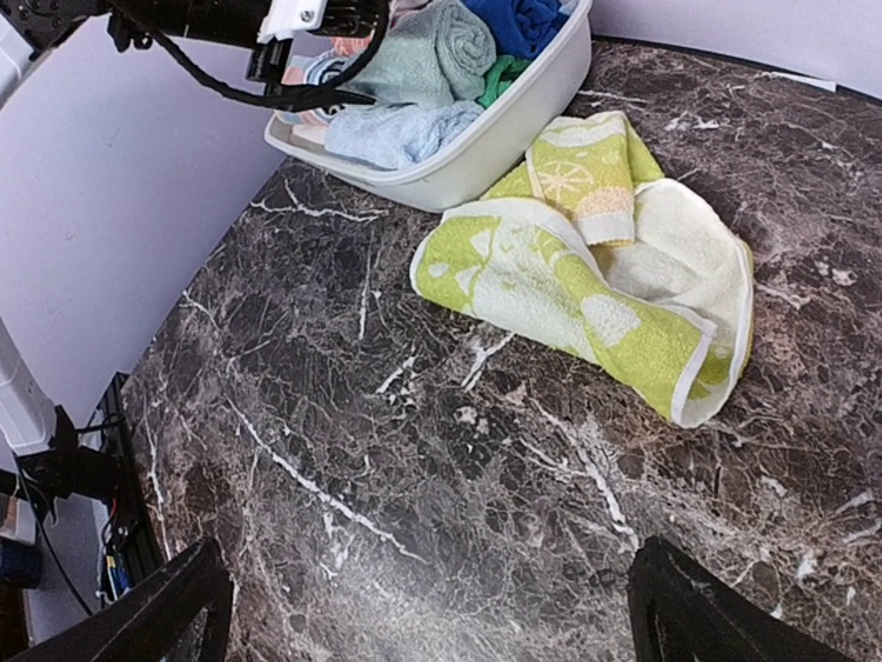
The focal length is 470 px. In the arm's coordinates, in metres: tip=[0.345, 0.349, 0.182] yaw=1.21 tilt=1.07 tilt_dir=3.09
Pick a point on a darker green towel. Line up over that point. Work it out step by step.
Darker green towel: at (506, 68)
Spot straight below the gripper: (587, 571)
Gap right in the picture: about 0.022 m (measured parallel to the ground, though from here the point appears left of the landing spot)
Gap up in the picture: about 0.329 m
Picture right, in the arm's axes = (cos(yaw), sin(yaw)) = (cos(1.21), sin(1.21)) = (0.353, 0.936)
Picture up, in the arm's axes = (-sin(yaw), cos(yaw)) = (-0.936, 0.353)
Move = gap right * picture right + gap up * picture up = 0.022 * (0.353, 0.936) + 0.329 * (-0.936, 0.353) = (-0.300, 0.137) m
Goal = tip + move = (0.345, 0.349) + (-0.300, 0.137) = (0.045, 0.486) m
Distance to move = sqrt((-0.300)^2 + 0.137^2) = 0.330 m
Lined up before moving (within 0.02 m)? 0.330 >= 0.02, so no
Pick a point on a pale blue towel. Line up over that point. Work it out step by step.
Pale blue towel: at (387, 137)
Spot straight below the gripper: (587, 571)
Gap right in the picture: about -0.082 m
Gap up in the picture: about 0.308 m
Picture right, in the arm's axes = (cos(yaw), sin(yaw)) = (cos(1.21), sin(1.21)) = (0.353, 0.936)
Picture up, in the arm's axes = (-sin(yaw), cos(yaw)) = (-0.936, 0.353)
Move = gap right * picture right + gap up * picture up = -0.082 * (0.353, 0.936) + 0.308 * (-0.936, 0.353) = (-0.317, 0.032) m
Goal = tip + move = (0.345, 0.349) + (-0.317, 0.032) = (0.028, 0.381) m
Distance to move = sqrt((-0.317)^2 + 0.032^2) = 0.319 m
Lined up before moving (within 0.02 m)? 0.319 >= 0.02, so no
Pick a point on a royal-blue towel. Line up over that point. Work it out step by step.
Royal-blue towel: at (525, 26)
Spot straight below the gripper: (587, 571)
Gap right in the picture: about 0.050 m (measured parallel to the ground, though from here the point appears left of the landing spot)
Gap up in the picture: about 0.341 m
Picture right, in the arm's axes = (cos(yaw), sin(yaw)) = (cos(1.21), sin(1.21)) = (0.353, 0.936)
Picture up, in the arm's axes = (-sin(yaw), cos(yaw)) = (-0.936, 0.353)
Move = gap right * picture right + gap up * picture up = 0.050 * (0.353, 0.936) + 0.341 * (-0.936, 0.353) = (-0.302, 0.167) m
Goal = tip + move = (0.345, 0.349) + (-0.302, 0.167) = (0.043, 0.516) m
Distance to move = sqrt((-0.302)^2 + 0.167^2) = 0.345 m
Lined up before moving (within 0.02 m)? 0.345 >= 0.02, so no
